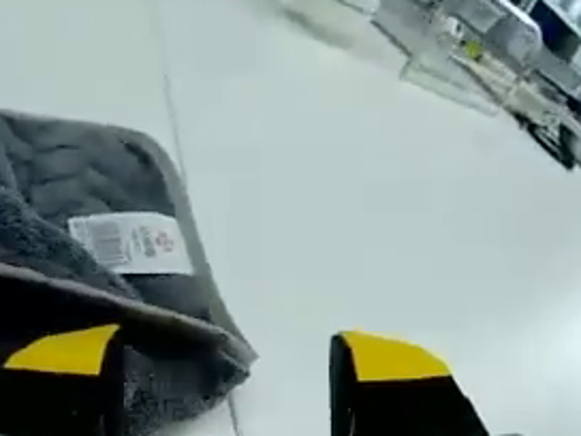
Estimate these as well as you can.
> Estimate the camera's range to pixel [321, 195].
The camera is 291 millimetres from pixel [321, 195].
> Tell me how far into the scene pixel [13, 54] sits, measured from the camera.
231 millimetres or so.
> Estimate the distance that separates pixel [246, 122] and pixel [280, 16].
Close to 319 millimetres.
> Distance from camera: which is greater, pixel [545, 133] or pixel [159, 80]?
pixel [545, 133]
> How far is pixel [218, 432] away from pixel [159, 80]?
~235 millimetres
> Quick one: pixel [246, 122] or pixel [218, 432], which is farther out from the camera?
That's pixel [246, 122].
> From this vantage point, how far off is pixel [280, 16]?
Roughly 559 millimetres from the viewpoint.
